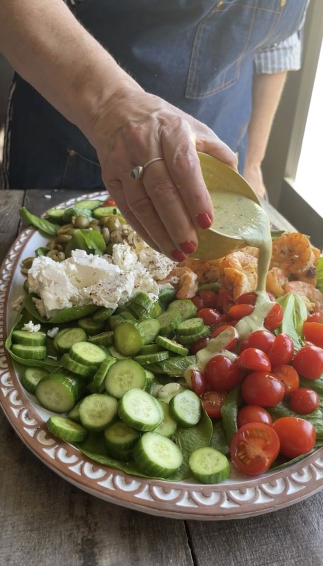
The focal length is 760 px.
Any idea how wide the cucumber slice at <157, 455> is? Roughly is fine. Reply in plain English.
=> To grasp the cucumber slice at <157, 455>, the gripper must open about 1 inch.
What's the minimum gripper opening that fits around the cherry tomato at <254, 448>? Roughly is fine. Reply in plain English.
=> To fit around the cherry tomato at <254, 448>, the fingers should spread 1 inch.
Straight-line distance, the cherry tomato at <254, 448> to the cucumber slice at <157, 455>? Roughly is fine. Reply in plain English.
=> In the real scene, the cherry tomato at <254, 448> and the cucumber slice at <157, 455> are separated by 2 inches, point to point.
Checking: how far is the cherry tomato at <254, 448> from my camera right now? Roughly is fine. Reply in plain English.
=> The range from the camera to the cherry tomato at <254, 448> is 17 inches.
